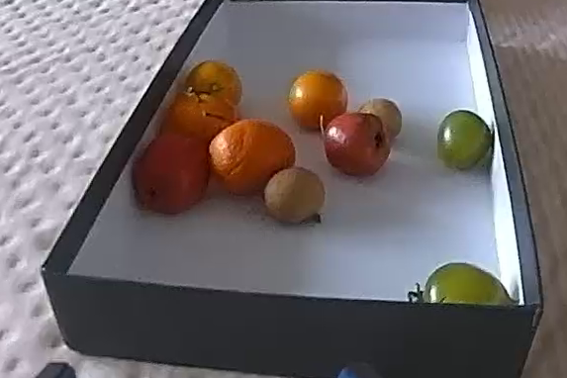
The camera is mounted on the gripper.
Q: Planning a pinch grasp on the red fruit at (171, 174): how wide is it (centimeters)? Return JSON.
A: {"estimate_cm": 3.5}
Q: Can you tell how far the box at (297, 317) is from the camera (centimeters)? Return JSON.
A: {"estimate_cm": 23.9}
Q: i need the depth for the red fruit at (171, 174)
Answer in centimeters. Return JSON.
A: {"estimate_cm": 33.3}
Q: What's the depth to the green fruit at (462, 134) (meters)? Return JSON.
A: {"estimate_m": 0.338}
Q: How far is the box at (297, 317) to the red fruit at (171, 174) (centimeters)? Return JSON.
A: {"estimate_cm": 11.6}
